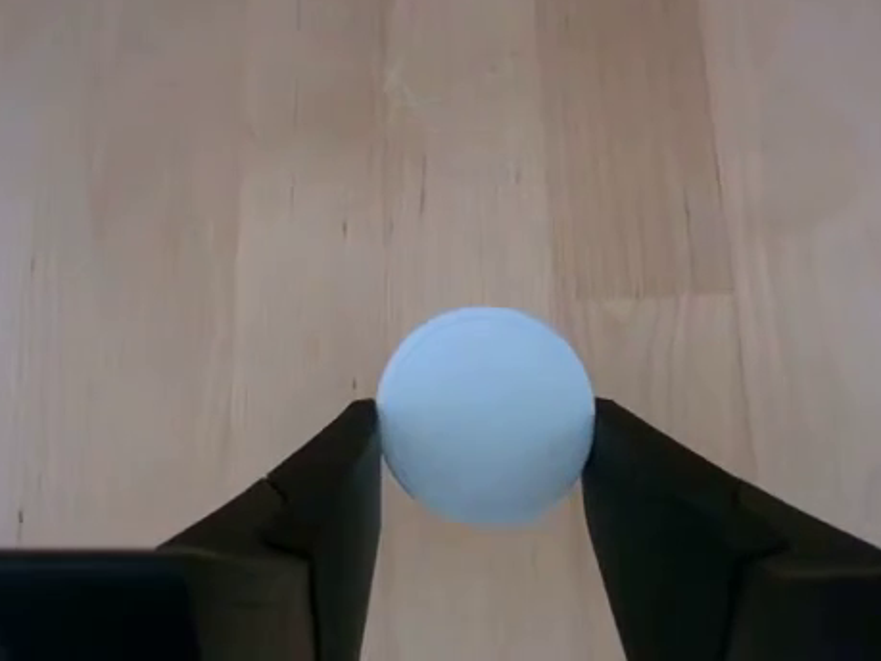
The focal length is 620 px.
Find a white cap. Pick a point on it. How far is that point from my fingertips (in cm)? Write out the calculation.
Where the fingertips would meet: at (462, 430), depth ≈ 11.0 cm
White cap: at (486, 416), depth ≈ 9.7 cm
Ahead = object depth - fingertip depth = 9.7 - 11.0 = -1.3 cm
Right of the fingertips ≈ 0.3 cm
Down from the fingertips ≈ -0.4 cm
Straight-line distance = sqrt(ahead^2 + right^2 + down^2) = sqrt((-1.3)^2 + 0.3^2 + (-0.4)^2) = 1.4 cm
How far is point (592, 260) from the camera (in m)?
0.17
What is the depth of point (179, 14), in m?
0.20
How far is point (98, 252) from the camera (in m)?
0.19
